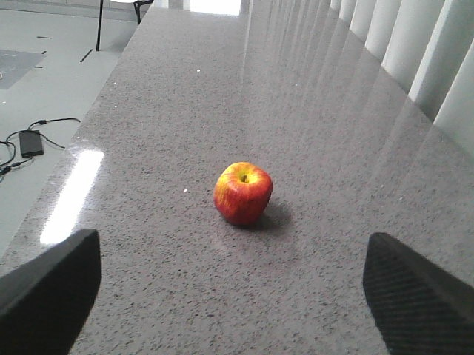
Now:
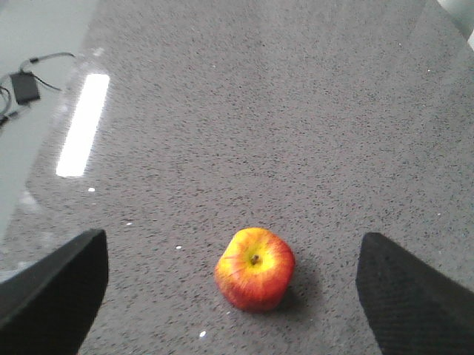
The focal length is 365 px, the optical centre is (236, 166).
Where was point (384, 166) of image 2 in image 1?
[341, 157]
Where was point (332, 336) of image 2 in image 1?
[300, 245]
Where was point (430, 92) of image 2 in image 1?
[377, 119]
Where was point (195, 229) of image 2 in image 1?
[197, 181]
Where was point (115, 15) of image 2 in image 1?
[138, 59]
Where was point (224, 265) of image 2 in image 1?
[222, 179]
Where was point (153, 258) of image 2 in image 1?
[166, 194]
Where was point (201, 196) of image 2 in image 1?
[202, 163]
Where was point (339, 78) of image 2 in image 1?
[309, 107]
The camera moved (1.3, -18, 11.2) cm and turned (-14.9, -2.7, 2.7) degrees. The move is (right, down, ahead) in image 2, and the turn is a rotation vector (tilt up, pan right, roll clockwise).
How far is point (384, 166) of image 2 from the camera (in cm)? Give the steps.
Match in image 1: (341, 157)
Lens distortion: small
Corrected for the turn = (341, 157) rotated by (14.9, 2.7, -2.7) degrees = (362, 53)
Disparity in y = 53 - 166 = -113 px
Pixels from centre = 53 - 166 = -113 px
Depth = (focal length · move down - pixels from centre · move ahead) / disparity = (365 · (-18) - (-113) · 11.2) / (-113) = (-6570 - (-1265.6)) / (-113) = -5304.4 / (-113) = 46.9 cm
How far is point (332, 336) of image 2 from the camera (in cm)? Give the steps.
Match in image 1: (300, 245)
Lens distortion: small
Corrected for the turn = (300, 245) rotated by (14.9, 2.7, -2.7) degrees = (318, 146)
Disparity in y = 146 - 336 = -190 px
Pixels from centre = 146 - 166 = -20 px
Depth = (focal length · move down - pixels from centre · move ahead) / disparity = (365 · (-18) - (-20) · 11.2) / (-190) = (-6570 - (-224)) / (-190) = -6346 / (-190) = 33.4 cm
